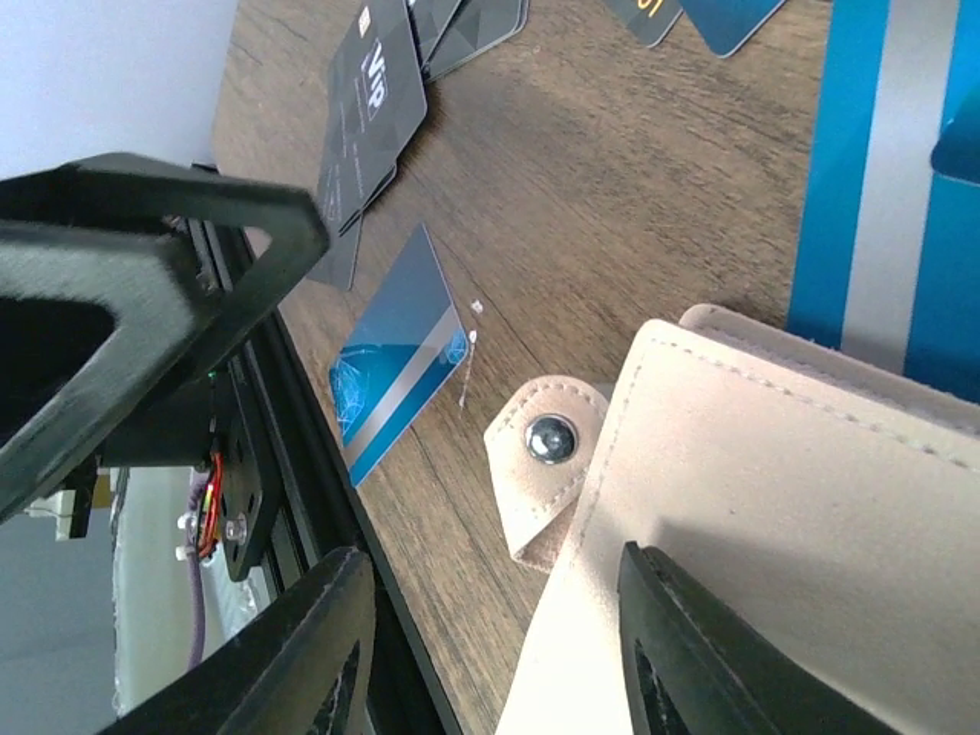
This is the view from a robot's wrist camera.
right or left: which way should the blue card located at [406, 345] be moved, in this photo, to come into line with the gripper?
Right.

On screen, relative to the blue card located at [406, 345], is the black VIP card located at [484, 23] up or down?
Up.

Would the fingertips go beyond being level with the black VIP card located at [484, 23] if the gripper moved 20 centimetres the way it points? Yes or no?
Yes.

